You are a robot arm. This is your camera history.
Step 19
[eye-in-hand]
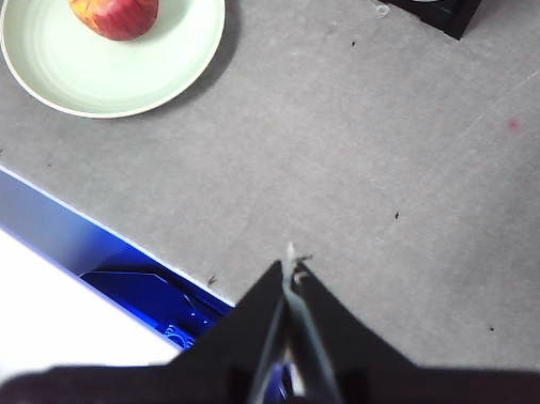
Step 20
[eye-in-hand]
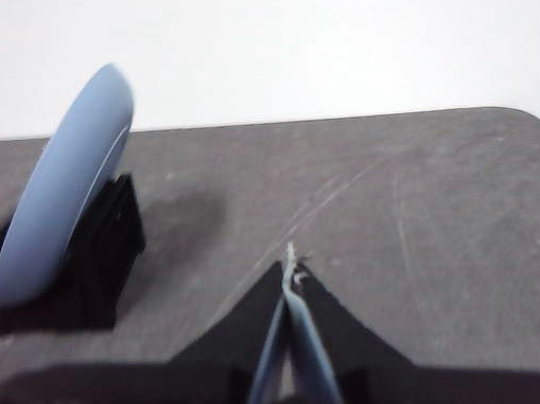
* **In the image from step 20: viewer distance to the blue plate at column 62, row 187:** 290 mm
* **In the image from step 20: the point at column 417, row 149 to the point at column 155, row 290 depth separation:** 238 mm
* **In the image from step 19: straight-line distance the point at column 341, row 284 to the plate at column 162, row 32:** 279 mm
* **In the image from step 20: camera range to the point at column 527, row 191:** 517 mm
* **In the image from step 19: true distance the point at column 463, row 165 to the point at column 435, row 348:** 153 mm
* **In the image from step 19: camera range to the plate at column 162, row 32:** 445 mm
